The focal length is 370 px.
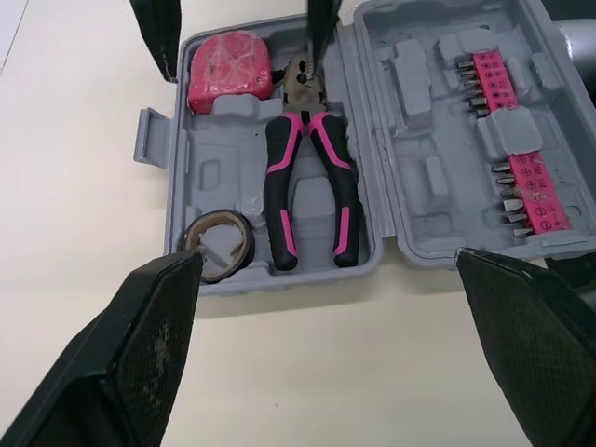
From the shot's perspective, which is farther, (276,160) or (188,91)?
(188,91)

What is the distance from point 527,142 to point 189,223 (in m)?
0.20

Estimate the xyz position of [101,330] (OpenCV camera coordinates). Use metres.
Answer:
(-0.033, 0.017, 0.060)

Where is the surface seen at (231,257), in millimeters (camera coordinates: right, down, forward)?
(-39, 19, 211)

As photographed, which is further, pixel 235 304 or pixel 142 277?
pixel 235 304

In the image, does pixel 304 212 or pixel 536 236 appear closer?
pixel 536 236

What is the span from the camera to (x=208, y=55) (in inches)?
10.22

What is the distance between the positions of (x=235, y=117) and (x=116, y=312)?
204 mm

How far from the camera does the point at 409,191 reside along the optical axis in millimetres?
208

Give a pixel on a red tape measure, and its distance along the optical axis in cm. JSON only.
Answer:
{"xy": [229, 74], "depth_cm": 25.0}

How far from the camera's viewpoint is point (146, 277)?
7.3 cm

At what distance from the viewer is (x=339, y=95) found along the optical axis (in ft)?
0.78

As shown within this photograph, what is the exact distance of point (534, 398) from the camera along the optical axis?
0.227 ft

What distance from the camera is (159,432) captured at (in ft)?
0.23

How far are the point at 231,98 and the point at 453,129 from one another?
0.471 ft

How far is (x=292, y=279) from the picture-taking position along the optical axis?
0.19 meters

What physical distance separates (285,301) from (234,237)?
0.05 metres

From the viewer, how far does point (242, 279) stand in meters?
0.20
